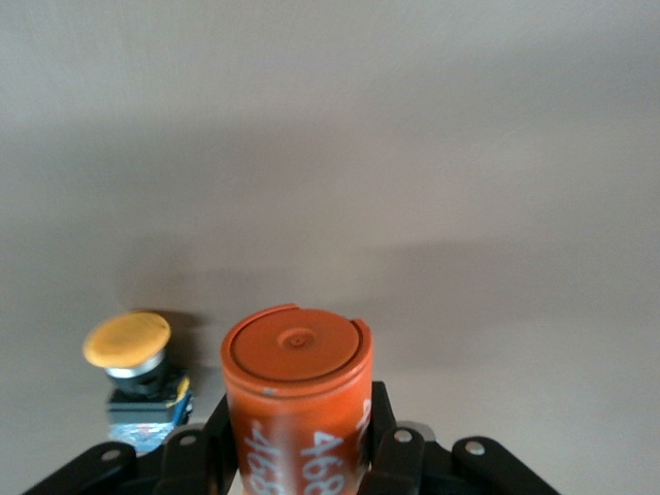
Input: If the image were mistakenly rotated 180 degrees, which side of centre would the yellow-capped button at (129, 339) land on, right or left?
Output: Right
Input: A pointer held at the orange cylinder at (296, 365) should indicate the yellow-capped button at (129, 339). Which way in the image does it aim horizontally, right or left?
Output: Left
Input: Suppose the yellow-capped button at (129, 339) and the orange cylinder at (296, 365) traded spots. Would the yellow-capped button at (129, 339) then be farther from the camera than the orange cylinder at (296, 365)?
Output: No
